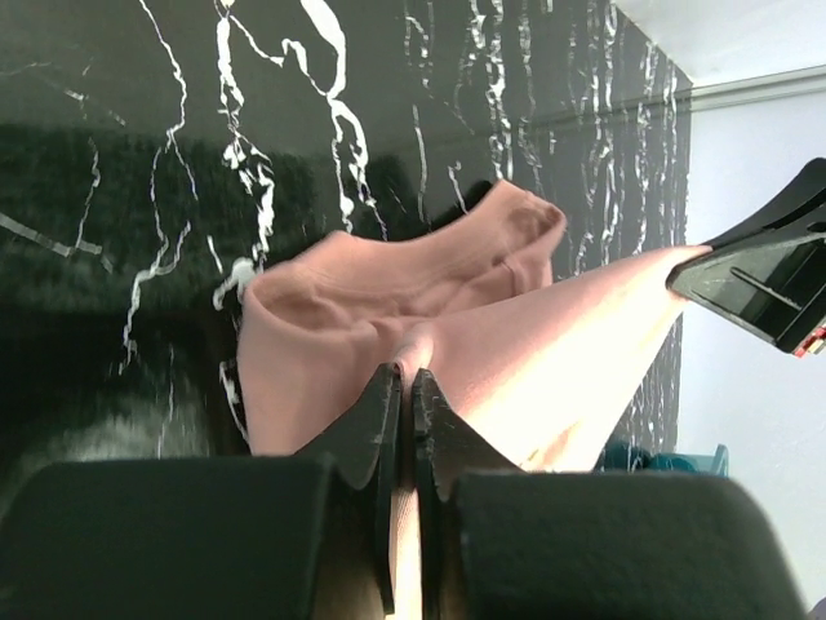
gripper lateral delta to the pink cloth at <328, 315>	2.8 centimeters to the left
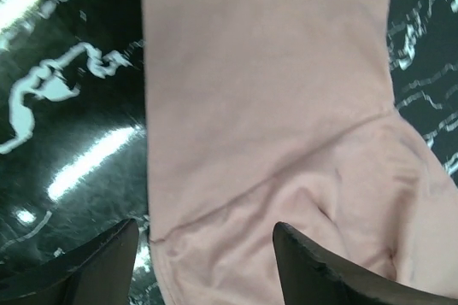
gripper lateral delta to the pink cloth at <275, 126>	5.1 centimeters to the right
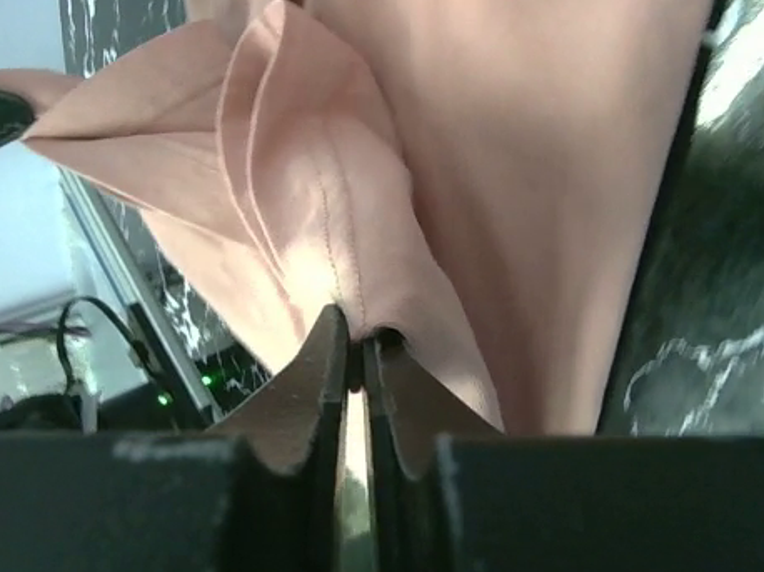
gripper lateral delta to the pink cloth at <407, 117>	1.5 centimeters to the right
